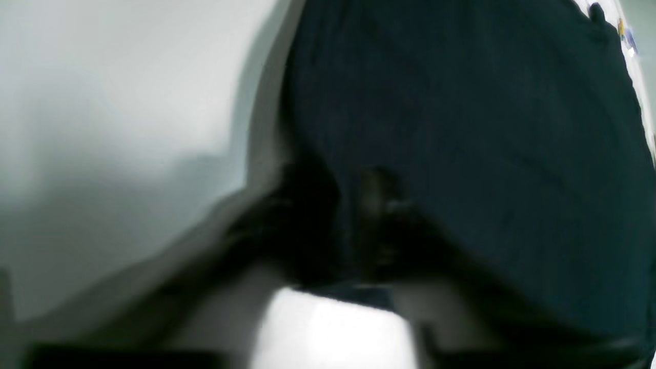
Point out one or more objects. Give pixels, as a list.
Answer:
- T-shirt (462, 127)

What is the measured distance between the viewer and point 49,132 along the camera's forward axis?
0.087 metres

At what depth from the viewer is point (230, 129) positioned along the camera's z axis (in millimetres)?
118

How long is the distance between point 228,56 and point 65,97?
59 millimetres

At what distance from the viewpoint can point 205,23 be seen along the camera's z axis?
0.117m

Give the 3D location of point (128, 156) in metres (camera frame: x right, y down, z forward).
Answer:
(-0.073, -0.011, 0.098)

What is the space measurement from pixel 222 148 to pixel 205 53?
0.040 metres

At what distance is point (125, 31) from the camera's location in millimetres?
101

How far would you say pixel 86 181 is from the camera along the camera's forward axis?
92 millimetres

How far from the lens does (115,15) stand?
0.335 feet

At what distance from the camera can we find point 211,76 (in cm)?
11.6

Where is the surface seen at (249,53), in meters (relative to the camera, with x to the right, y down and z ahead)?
(-0.038, -0.061, 0.125)

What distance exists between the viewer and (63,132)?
0.293ft
